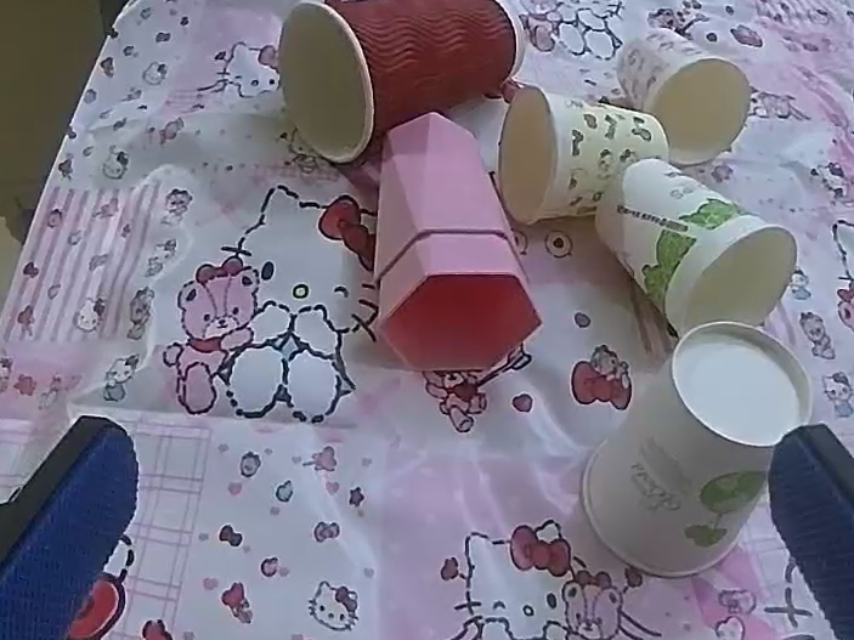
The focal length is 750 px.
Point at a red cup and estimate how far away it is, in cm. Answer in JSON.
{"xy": [361, 67], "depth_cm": 35.5}
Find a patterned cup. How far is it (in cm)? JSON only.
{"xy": [564, 149], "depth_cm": 34.9}
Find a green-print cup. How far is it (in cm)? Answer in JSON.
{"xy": [705, 259], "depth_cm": 29.7}
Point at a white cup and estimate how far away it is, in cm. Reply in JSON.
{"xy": [672, 488], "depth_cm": 23.0}
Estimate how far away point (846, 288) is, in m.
0.370
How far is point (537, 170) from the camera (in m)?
0.364
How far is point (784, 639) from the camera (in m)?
0.222
